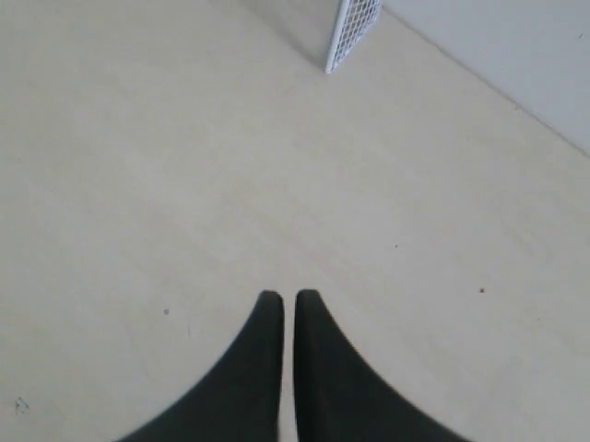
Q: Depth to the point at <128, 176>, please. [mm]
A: Approximately 401 mm.
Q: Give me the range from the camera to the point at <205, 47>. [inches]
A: That's 17 in.
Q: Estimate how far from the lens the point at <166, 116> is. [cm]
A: The point at <166, 116> sits about 42 cm away.
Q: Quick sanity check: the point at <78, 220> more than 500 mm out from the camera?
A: Nope
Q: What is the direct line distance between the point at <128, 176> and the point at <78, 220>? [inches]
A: I'd say 2 in.
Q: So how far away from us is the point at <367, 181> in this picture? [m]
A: The point at <367, 181> sits about 0.41 m away.
